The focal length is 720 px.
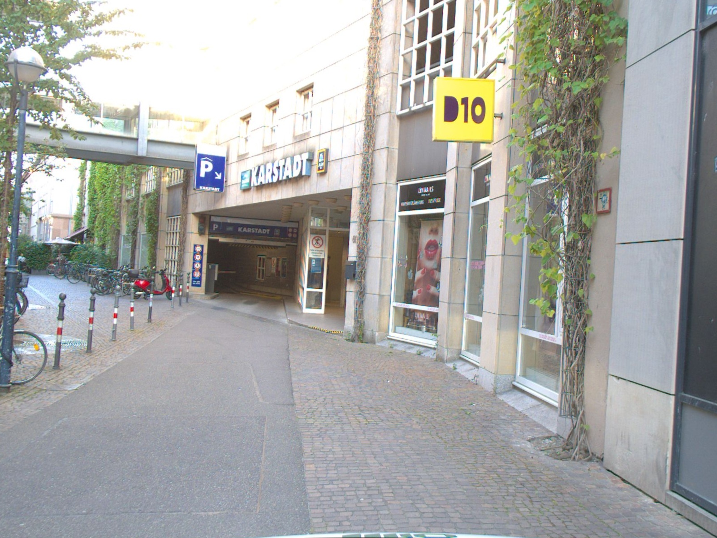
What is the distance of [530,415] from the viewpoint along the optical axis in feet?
26.1

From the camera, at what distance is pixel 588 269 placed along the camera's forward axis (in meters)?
6.52

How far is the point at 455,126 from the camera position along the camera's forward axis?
972cm

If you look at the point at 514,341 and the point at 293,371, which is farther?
the point at 293,371

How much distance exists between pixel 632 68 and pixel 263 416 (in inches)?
184

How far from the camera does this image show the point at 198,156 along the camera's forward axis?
24.4 metres

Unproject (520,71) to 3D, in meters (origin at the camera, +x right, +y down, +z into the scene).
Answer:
(1.54, -1.78, 6.84)

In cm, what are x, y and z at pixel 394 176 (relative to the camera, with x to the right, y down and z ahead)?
(76, -185, 1525)

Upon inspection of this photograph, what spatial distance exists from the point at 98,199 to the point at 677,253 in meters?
46.7

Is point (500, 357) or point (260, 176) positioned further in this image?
point (260, 176)

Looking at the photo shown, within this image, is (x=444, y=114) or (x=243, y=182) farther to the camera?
(x=243, y=182)

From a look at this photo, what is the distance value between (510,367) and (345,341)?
20.3 feet

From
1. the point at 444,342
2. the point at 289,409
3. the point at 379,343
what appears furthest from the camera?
the point at 379,343

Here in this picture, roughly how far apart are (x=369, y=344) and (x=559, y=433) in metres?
7.80

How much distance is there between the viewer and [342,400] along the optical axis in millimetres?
8428

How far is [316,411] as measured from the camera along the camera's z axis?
7780 millimetres

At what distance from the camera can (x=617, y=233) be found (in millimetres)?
5984

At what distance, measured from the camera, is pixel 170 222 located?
3341 cm

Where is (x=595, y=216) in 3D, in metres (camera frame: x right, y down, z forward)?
(2.10, -0.44, 6.38)

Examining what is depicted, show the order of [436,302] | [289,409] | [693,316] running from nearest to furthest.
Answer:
[693,316] → [289,409] → [436,302]

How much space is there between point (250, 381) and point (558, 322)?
406cm

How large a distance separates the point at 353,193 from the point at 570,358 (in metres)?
10.2

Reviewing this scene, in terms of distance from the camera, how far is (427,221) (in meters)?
14.6
